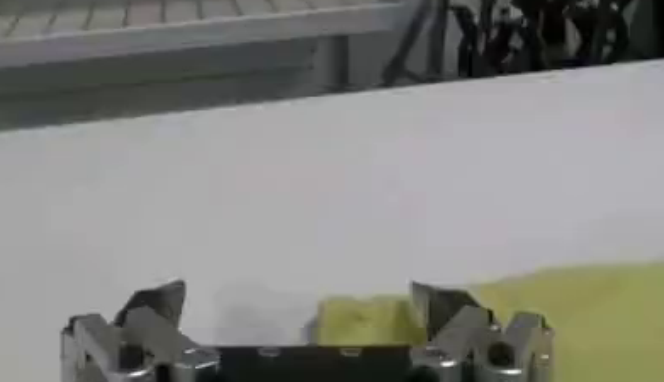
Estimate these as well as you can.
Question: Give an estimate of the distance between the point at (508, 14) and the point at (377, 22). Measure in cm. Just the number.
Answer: 28.8

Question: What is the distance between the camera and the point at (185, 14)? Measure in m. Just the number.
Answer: 0.850

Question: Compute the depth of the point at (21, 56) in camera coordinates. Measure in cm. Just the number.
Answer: 73.7

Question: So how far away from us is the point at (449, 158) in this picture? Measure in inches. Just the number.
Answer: 13.7

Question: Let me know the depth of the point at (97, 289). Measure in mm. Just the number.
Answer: 244

